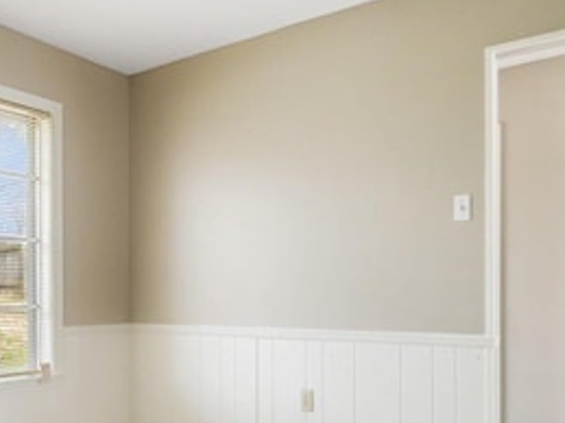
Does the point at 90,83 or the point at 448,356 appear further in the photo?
the point at 90,83

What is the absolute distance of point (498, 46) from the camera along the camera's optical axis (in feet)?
9.91

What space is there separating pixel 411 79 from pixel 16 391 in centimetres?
260

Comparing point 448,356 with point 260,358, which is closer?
point 448,356

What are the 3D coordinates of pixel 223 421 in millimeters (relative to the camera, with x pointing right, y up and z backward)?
(-347, -1229, -3552)

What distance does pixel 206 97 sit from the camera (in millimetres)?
3903

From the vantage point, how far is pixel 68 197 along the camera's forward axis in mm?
3728

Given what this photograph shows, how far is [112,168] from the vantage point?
4049 millimetres

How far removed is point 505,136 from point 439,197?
1.47m

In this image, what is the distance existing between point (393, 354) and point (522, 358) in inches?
55.5

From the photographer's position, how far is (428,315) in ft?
9.90

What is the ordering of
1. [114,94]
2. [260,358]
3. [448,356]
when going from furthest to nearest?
[114,94] → [260,358] → [448,356]

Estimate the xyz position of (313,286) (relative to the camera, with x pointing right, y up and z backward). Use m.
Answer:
(0.15, -0.41, -3.37)

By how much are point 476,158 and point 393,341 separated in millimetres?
924

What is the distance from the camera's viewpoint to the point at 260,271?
356 cm

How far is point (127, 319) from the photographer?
4028 mm

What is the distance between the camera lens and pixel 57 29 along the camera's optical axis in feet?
11.6

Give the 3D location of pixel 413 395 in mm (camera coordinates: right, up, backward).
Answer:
(616, -885, -2989)

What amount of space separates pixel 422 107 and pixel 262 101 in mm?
928

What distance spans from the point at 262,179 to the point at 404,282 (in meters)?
1.01

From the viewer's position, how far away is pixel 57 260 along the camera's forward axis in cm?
359

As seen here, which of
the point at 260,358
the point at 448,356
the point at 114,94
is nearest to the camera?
the point at 448,356

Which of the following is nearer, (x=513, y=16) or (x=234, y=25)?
(x=513, y=16)
